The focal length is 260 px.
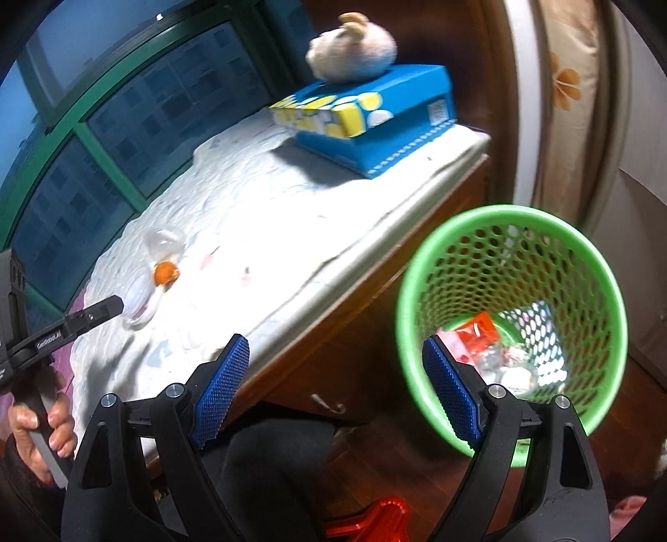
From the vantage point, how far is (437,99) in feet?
0.75

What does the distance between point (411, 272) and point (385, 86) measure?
0.18 meters

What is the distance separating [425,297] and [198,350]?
23.3cm

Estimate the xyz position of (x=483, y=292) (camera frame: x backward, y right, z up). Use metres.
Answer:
(-0.355, 0.232, -0.036)

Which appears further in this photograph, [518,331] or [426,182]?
[518,331]

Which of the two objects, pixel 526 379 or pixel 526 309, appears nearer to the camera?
pixel 526 379

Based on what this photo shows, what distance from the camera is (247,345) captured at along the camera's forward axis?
11.4 cm

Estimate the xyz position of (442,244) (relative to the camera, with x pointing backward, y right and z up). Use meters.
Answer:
(-0.249, 0.110, 0.026)

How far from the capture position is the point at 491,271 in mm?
318

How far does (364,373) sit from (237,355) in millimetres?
308

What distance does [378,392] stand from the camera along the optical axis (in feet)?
1.60

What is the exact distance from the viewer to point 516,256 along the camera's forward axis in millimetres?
282

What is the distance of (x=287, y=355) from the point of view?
226 mm

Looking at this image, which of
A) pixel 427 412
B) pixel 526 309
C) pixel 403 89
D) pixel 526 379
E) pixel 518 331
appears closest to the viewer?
pixel 427 412

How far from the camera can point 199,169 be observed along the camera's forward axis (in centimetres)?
59.2

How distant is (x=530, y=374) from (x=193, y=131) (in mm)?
1039

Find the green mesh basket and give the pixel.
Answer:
(425, 275)

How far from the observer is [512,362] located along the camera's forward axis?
0.32 meters
